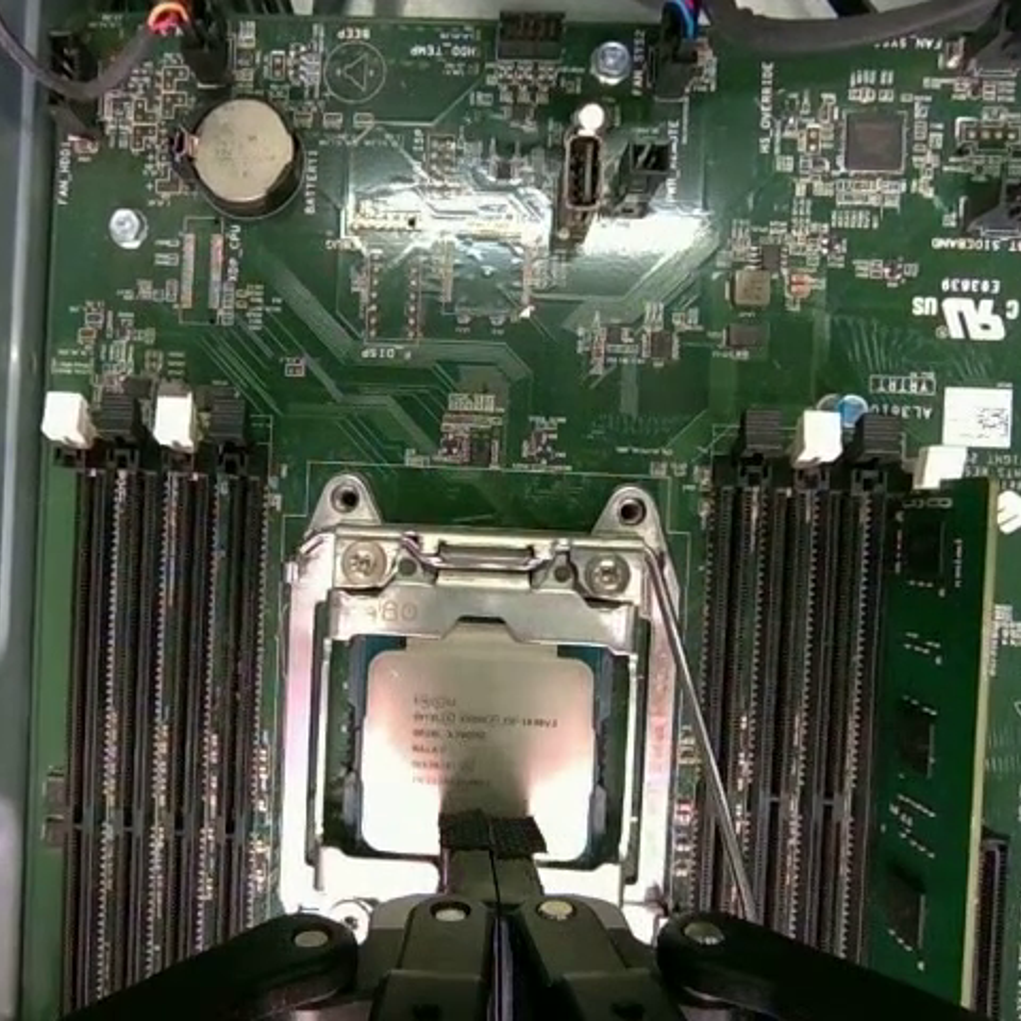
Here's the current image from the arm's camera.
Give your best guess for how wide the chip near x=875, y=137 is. 11 millimeters
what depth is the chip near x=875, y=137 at 162 millimeters
